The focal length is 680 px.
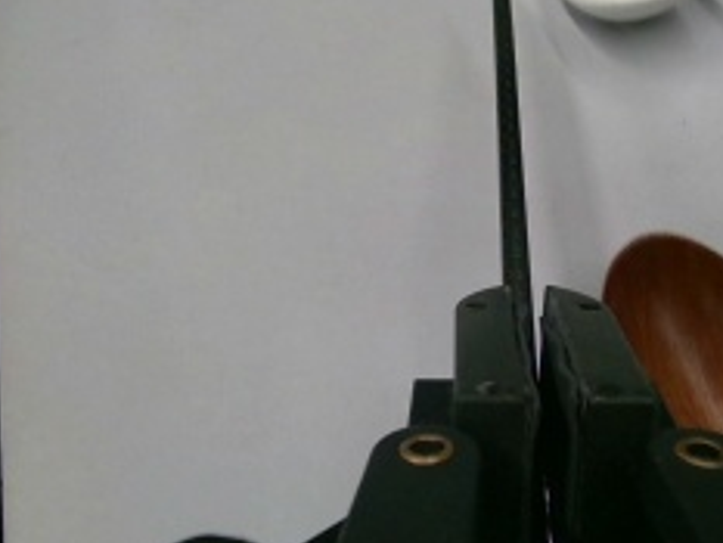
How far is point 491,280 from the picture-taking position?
169mm

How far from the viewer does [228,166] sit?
0.691ft

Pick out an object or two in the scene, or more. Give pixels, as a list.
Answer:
- thin black chopstick (510, 119)

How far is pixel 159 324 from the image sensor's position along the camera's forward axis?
185 mm

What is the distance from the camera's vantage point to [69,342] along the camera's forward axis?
7.42 inches

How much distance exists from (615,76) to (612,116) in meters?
0.02

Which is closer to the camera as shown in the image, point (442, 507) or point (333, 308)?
point (442, 507)

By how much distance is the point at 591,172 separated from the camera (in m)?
0.18

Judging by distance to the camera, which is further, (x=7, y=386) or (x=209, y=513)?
(x=7, y=386)

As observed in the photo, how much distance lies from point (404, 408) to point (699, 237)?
8.5 centimetres

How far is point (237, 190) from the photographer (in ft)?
0.67

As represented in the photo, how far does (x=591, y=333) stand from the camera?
3.31 inches

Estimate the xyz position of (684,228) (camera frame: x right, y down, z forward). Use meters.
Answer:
(0.082, -0.011, 0.163)

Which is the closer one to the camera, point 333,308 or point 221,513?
point 221,513

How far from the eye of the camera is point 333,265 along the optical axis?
0.18 metres

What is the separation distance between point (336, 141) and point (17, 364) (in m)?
0.10

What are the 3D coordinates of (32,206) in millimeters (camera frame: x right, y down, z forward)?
(-98, -19, 219)

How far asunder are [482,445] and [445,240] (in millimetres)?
109
